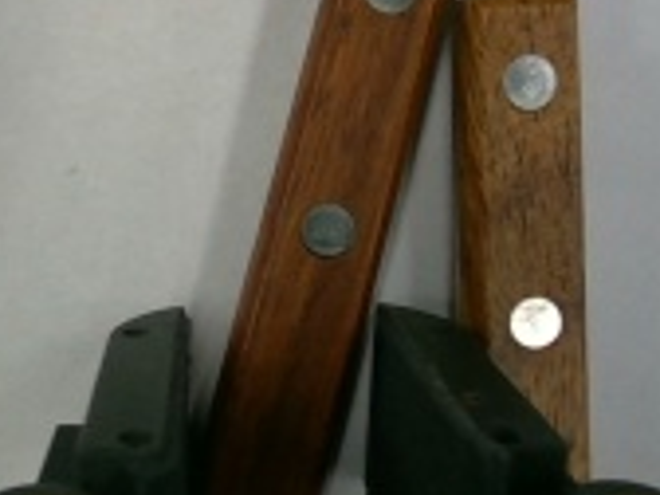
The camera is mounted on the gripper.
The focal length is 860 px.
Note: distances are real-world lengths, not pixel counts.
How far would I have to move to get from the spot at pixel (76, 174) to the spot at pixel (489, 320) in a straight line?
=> As the crow flies, the spot at pixel (76, 174) to the spot at pixel (489, 320) is 2.1 inches.
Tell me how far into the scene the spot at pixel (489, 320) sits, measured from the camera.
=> The image puts the spot at pixel (489, 320) at a depth of 3.7 inches.
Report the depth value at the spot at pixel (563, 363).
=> From the viewpoint of this photo, the spot at pixel (563, 363) is 3.9 inches away.
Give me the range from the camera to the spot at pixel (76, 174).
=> The camera is separated from the spot at pixel (76, 174) by 4.2 inches.
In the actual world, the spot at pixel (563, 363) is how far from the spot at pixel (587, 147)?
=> The segment joining the spot at pixel (563, 363) and the spot at pixel (587, 147) has a length of 1.2 inches.
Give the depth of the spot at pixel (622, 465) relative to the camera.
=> The spot at pixel (622, 465) is at a depth of 4.5 inches.
